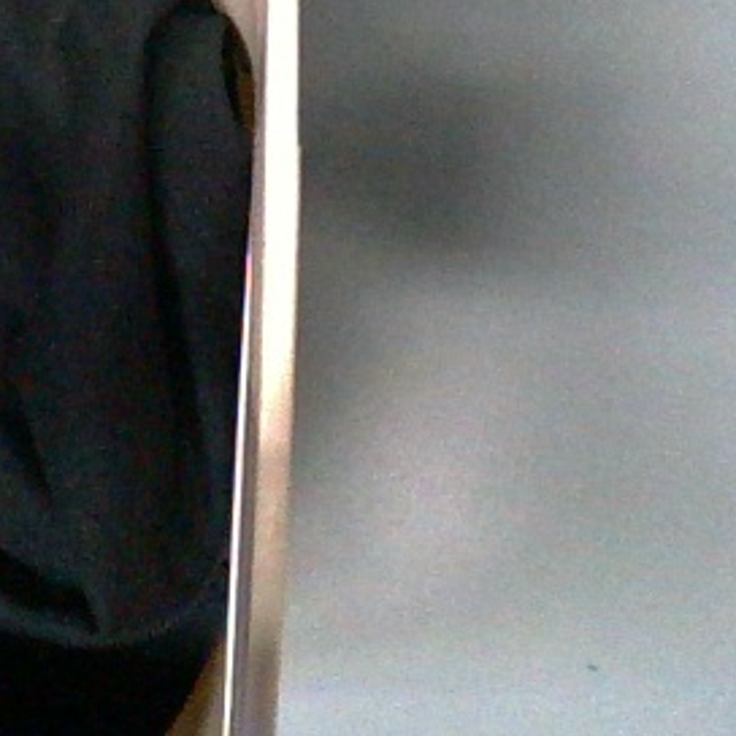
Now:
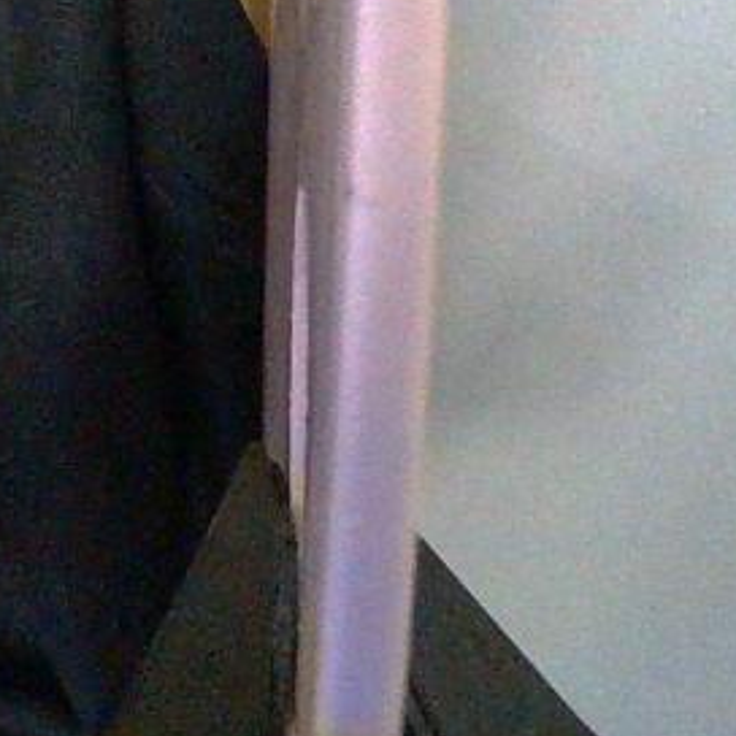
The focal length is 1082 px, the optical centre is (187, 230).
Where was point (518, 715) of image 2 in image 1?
on the gripper
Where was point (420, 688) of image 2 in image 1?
on the gripper
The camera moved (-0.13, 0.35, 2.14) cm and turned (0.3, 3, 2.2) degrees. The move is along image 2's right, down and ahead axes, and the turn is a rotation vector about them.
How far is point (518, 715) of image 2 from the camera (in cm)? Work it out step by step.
Same point in image 1: it moves with the camera, so can't triangulate
Depth ≈ 7.0 cm
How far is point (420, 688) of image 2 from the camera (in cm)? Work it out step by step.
Same point in image 1: it moves with the camera, so can't triangulate
Depth ≈ 7.0 cm
